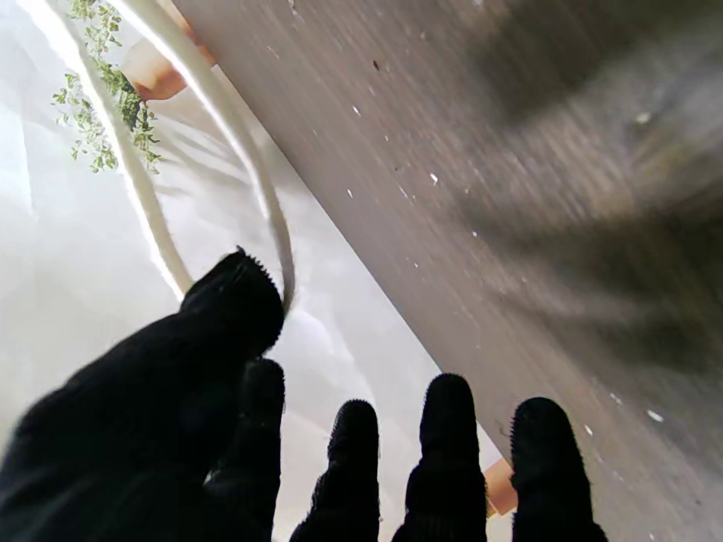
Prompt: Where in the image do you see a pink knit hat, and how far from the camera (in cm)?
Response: no pink knit hat in this image

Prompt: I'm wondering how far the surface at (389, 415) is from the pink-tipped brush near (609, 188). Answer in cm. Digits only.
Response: not in frame

